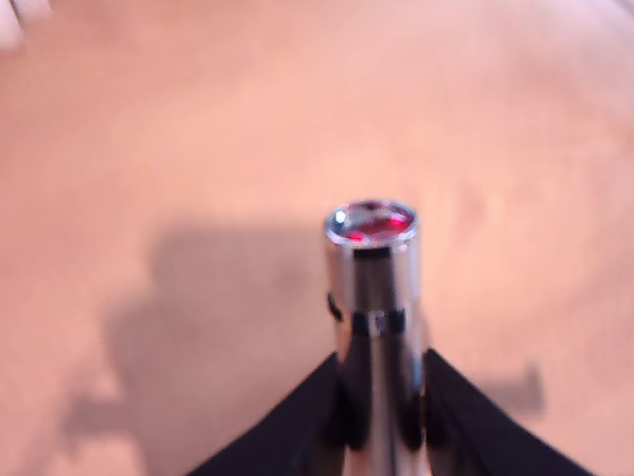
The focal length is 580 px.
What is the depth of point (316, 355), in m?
0.199
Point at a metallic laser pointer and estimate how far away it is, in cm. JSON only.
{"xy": [372, 312], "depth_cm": 10.1}
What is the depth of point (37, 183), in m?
0.195
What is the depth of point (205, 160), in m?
0.204
